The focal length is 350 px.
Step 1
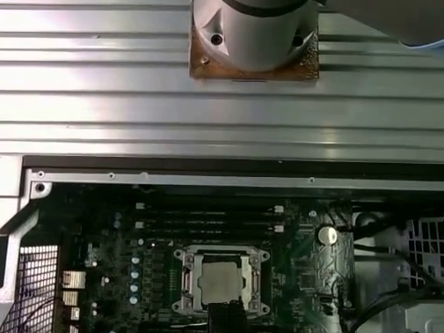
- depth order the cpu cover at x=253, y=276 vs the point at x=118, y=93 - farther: point at x=118, y=93
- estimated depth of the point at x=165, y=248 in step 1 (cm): 37
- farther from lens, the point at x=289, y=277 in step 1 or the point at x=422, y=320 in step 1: point at x=289, y=277 in step 1
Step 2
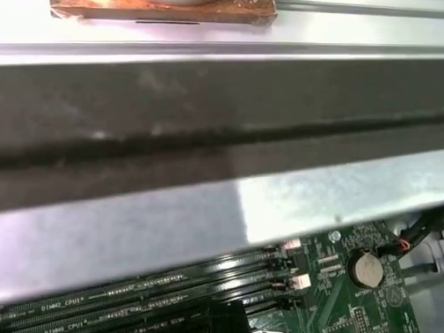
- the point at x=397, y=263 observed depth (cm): 22
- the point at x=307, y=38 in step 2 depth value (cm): 28
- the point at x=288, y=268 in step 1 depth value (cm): 37
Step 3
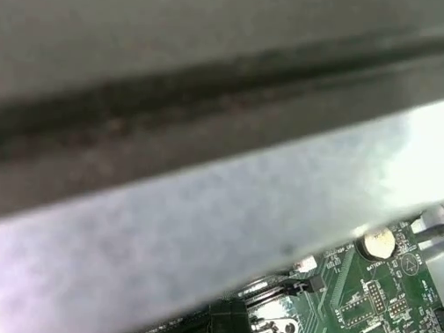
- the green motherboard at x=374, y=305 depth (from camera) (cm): 19
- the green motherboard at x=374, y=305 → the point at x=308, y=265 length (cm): 6
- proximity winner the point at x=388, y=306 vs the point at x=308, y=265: point at x=308, y=265
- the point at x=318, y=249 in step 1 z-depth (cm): 38
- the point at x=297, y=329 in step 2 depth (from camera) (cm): 19
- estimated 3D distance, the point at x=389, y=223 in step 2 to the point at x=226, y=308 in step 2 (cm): 16
